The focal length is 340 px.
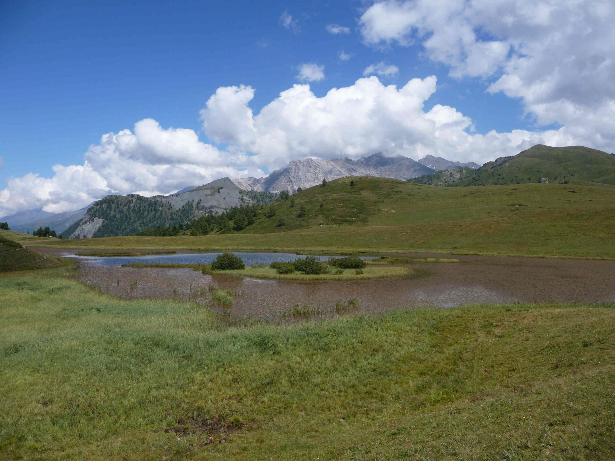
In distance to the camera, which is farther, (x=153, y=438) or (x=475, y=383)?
(x=475, y=383)

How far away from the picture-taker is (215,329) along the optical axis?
22891 millimetres

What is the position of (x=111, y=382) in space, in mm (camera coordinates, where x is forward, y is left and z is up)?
(14602, 8471, -6584)

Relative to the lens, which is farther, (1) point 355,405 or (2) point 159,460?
(1) point 355,405

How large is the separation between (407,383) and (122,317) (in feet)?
69.5

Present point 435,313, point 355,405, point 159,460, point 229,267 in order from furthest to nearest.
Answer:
point 229,267
point 435,313
point 355,405
point 159,460

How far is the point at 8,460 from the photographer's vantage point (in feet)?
32.3

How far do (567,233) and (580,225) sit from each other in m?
6.53

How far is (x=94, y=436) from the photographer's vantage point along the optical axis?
1122cm

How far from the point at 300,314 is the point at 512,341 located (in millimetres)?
15479

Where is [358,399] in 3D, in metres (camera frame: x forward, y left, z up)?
(13.83, -2.08, -6.92)

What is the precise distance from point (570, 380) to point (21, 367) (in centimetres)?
2218

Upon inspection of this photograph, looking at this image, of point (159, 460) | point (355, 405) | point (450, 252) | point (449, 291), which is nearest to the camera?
point (159, 460)

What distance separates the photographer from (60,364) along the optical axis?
15969 mm

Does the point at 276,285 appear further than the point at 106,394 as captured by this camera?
Yes

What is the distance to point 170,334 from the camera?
68.1 ft

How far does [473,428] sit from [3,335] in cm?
2444

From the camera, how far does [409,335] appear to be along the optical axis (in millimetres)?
19938

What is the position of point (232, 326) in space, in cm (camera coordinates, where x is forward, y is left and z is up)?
(2422, 537, -690)

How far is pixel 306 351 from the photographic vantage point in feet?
60.6

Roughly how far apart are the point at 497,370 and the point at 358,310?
15.1m

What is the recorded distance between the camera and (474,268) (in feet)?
167

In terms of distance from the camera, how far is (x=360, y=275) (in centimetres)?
4634
